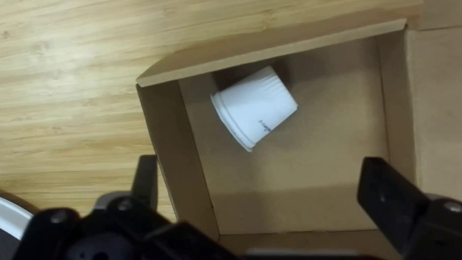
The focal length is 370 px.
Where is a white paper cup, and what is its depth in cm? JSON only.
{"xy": [255, 109], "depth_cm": 24.6}
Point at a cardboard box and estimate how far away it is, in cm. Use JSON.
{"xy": [180, 157], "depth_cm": 28.4}
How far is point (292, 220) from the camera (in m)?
0.32
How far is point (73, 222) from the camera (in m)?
0.11
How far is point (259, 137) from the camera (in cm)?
25.5
